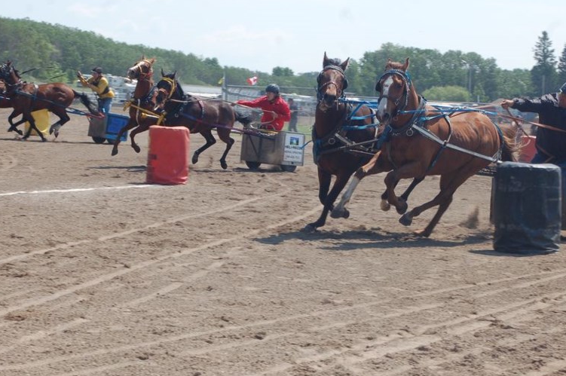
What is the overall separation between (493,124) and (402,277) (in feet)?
15.5

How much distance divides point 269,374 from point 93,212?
6898mm

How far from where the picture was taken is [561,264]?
989cm

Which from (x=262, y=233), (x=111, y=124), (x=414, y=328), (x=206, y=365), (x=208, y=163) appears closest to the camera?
(x=206, y=365)

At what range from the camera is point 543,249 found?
10.6m

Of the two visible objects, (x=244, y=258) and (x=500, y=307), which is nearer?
(x=500, y=307)

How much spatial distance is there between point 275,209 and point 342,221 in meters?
1.22

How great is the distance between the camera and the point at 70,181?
1520 cm

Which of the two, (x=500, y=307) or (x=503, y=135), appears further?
(x=503, y=135)

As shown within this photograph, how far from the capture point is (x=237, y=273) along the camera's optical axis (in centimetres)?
858

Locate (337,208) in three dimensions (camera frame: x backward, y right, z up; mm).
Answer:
(-11198, 709, -266)

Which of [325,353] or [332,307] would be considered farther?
[332,307]

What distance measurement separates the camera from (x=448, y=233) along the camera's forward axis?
12.3 m

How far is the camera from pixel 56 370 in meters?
5.43

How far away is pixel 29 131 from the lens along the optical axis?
25324 mm

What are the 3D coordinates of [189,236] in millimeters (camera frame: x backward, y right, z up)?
(-10513, -1150, -603)

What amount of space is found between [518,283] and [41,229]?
18.4 feet

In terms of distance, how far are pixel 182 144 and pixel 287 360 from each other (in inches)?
385

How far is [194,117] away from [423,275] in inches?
427

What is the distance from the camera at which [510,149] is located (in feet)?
42.2

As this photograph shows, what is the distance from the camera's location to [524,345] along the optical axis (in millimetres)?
6362

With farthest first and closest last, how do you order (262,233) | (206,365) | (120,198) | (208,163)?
(208,163)
(120,198)
(262,233)
(206,365)

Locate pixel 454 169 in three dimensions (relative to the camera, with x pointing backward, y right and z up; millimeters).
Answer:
(-12025, 2397, 264)
